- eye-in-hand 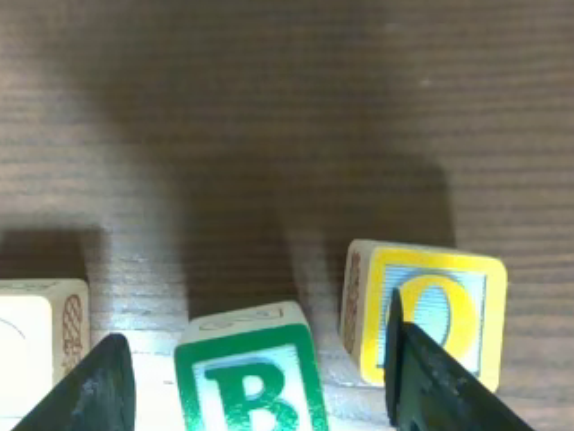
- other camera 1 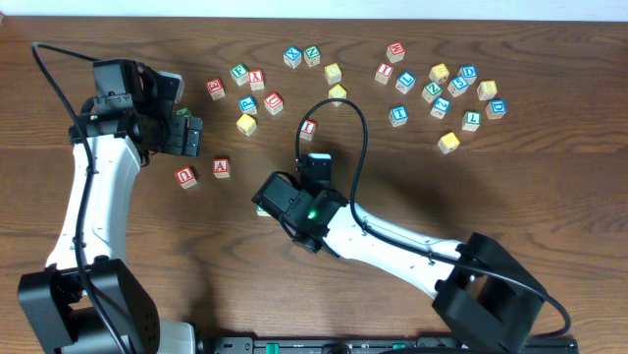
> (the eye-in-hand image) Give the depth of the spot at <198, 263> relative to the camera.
6.1 inches
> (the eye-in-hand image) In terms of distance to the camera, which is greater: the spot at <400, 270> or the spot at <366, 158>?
The spot at <366, 158>
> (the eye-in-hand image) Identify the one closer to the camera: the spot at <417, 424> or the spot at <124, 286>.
The spot at <417, 424>
